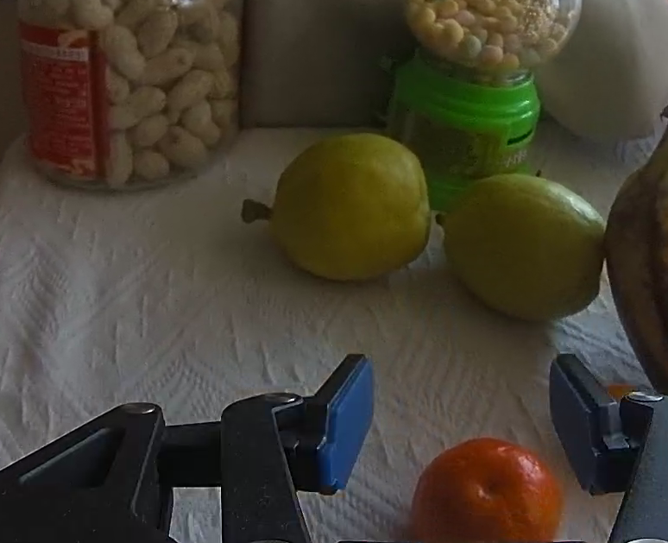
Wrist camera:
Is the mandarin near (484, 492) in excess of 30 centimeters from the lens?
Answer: no
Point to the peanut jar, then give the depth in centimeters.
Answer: (134, 41), 26.5 centimeters
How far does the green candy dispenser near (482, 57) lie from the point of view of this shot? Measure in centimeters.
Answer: 27.1 centimeters
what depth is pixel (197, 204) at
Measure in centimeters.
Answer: 30.3 centimeters
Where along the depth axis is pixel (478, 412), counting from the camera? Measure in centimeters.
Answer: 22.6 centimeters
